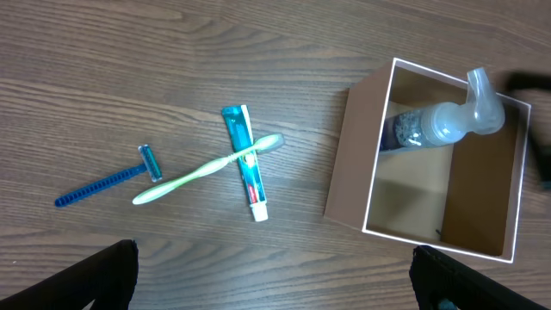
Input: With a tolerance of 5 cm, is the gripper pointed at the toothbrush seen at (269, 142)? Answer yes or no.
Output: No
Input: Would the bottle seen at (433, 126) remain out ahead of the end effector after it moves 30 cm forward? Answer yes or no.
Output: No
Input: How far past the fingertips, in the pointing direction, is the small toothpaste tube seen at (234, 113)?
Output: 26.9 cm
Input: How big is the sideways gap from the hand to the blue razor seen at (150, 166), and which way?
Output: Left by 14.4 cm
Input: Does the end effector need a leftward or rightward shift to align with the bottle seen at (433, 126)?
Output: Right
Input: Test item: indicate whether the small toothpaste tube seen at (234, 113) is located left or right of the gripper.
Output: Left
Input: From the tips of the fingers, how far forward along the approach axis is the toothbrush seen at (269, 142)?
Output: 24.4 cm
